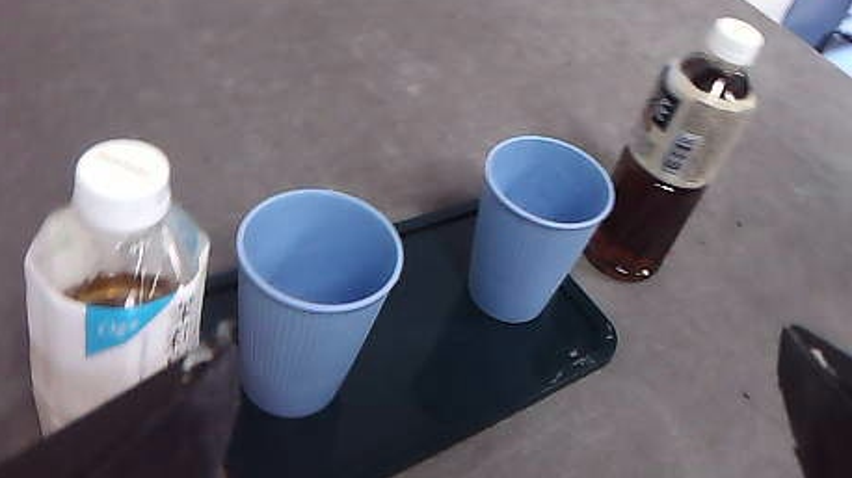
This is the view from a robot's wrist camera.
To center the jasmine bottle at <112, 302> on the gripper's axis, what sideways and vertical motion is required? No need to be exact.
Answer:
To line the gripper up with the jasmine bottle at <112, 302> in its own frame, it should move 146 mm left and 88 mm down.
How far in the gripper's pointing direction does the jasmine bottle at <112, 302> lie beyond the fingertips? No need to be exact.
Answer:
The gripper's remaining advance to be level with the jasmine bottle at <112, 302> is 165 mm.
